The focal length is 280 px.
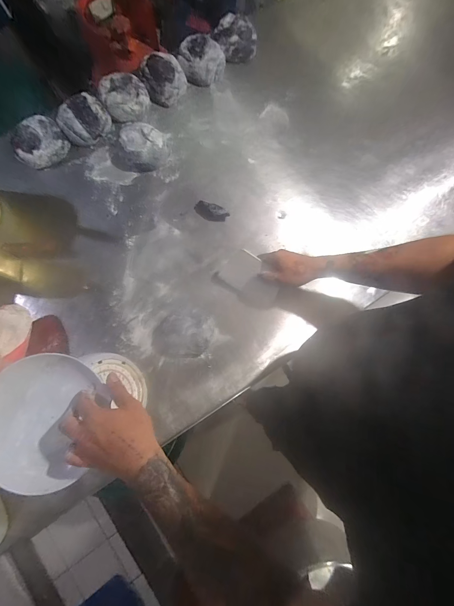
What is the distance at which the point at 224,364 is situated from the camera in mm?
613

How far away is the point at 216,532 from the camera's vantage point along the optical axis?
0.318 m

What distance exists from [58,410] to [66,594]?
1313 mm

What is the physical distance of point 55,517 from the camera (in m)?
0.581

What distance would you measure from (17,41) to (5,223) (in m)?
1.147

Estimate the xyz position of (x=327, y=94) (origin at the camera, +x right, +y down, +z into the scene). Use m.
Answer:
(0.270, -0.562, 0.745)

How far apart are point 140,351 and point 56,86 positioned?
1.550m

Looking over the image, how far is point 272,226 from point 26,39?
1.458m

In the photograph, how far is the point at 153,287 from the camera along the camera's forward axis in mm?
641

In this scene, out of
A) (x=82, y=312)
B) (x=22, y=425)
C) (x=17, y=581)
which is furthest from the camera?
(x=17, y=581)

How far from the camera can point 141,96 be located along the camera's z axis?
0.703 meters

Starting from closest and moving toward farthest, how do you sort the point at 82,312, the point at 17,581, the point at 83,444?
the point at 83,444, the point at 82,312, the point at 17,581

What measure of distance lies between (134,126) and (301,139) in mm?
418

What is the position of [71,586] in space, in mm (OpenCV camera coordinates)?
(-650, 1183, 1154)

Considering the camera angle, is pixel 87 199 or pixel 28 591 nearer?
pixel 87 199

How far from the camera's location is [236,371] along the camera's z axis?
0.610m

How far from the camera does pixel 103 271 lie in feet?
2.105

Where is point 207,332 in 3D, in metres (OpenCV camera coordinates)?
(-0.040, 0.060, 0.567)

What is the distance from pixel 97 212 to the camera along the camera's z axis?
67.2 centimetres

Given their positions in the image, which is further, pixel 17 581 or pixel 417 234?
pixel 17 581

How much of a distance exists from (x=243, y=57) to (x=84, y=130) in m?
0.470

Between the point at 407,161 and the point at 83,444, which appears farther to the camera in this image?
the point at 407,161

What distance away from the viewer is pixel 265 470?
1.361m
